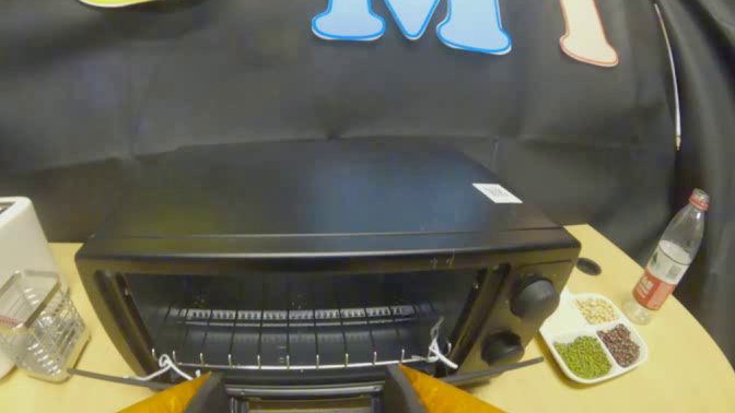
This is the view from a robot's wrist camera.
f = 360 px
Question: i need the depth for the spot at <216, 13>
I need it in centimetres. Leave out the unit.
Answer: 40.6

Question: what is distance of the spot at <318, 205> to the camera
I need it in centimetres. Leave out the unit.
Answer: 23.8

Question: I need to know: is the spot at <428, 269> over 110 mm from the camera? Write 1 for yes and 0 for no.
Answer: 1

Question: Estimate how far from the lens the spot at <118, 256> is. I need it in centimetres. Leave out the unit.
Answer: 16.0

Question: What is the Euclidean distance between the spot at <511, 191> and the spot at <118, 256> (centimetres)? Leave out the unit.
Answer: 30.3

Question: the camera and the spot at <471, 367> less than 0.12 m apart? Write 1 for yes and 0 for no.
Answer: 0

